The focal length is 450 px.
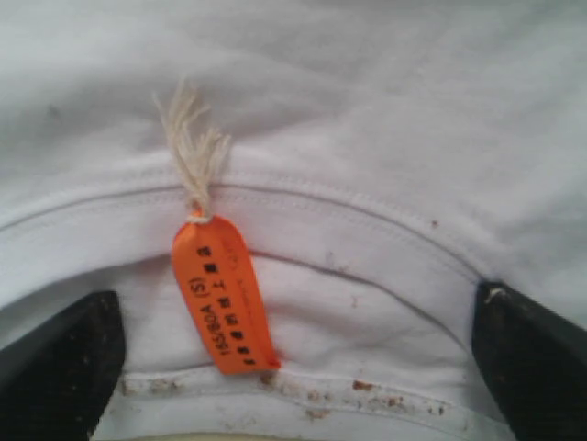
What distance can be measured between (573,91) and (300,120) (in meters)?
0.063

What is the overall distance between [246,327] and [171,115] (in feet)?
0.179

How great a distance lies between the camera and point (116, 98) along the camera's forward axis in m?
0.102

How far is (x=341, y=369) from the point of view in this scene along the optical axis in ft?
0.423

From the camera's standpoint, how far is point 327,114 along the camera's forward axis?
106mm

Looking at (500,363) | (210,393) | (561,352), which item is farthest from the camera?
(210,393)

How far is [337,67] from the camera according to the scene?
102mm

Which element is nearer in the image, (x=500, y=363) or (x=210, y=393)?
(x=500, y=363)

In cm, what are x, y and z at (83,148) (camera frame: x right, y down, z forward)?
(-4.9, -1.2, 10.7)

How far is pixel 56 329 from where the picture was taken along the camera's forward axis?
0.095 metres

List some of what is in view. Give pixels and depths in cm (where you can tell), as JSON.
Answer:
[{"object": "ribbed collar", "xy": [367, 231], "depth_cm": 11.4}, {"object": "frayed white string tuft", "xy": [194, 152]}, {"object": "orange neck tag", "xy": [225, 294], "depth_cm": 10.9}]

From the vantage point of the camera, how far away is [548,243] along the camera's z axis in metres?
0.117

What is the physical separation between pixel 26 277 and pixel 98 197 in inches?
1.11

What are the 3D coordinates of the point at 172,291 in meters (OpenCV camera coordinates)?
(-0.032, 0.024, 0.120)

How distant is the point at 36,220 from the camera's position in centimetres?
11.3

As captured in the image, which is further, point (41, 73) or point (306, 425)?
point (306, 425)

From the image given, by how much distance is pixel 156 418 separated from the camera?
136mm
